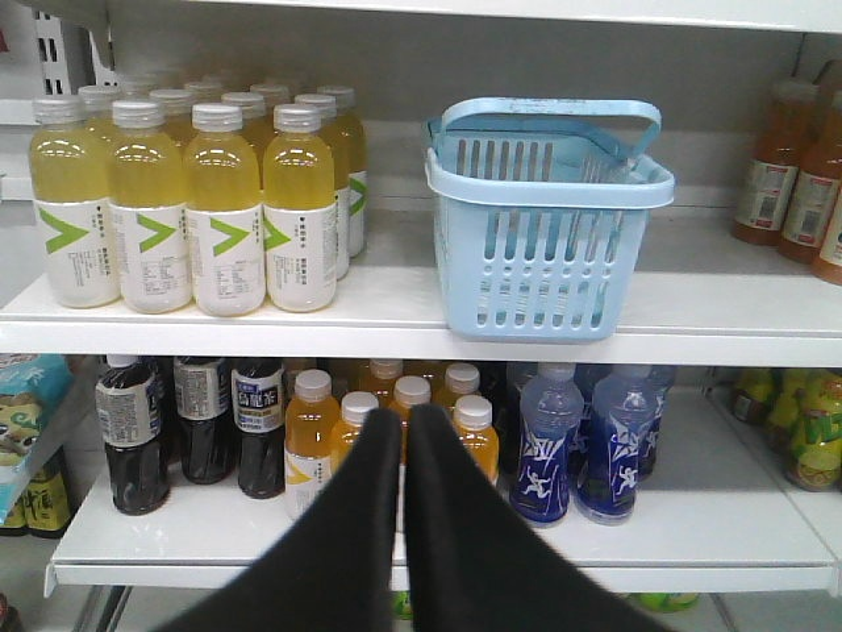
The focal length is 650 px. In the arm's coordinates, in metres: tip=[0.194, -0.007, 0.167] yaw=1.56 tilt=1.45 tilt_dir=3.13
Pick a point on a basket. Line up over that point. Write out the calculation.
Basket: at (541, 263)
Spot straight below the gripper: (393, 555)
Error right in the picture ~ 0.129 m
Error up in the picture ~ 0.383 m
Picture right, in the arm's axes = (cos(yaw), sin(yaw)) = (cos(1.56), sin(1.56)) = (0.011, 1.000)
Picture up, in the arm's axes = (-sin(yaw), cos(yaw)) = (-1.000, 0.011)
Move = error right * picture right + error up * picture up = 0.129 * (0.011, 1.000) + 0.383 * (-1.000, 0.011) = (-0.382, 0.133) m
Target = tip + move = (0.194, -0.007) + (-0.382, 0.133) = (-0.188, 0.126) m
Distance to move = sqrt((-0.382)**2 + 0.133**2) = 0.404 m
Lined up before moving (within 0.02 m)? 0.404 >= 0.02, so no
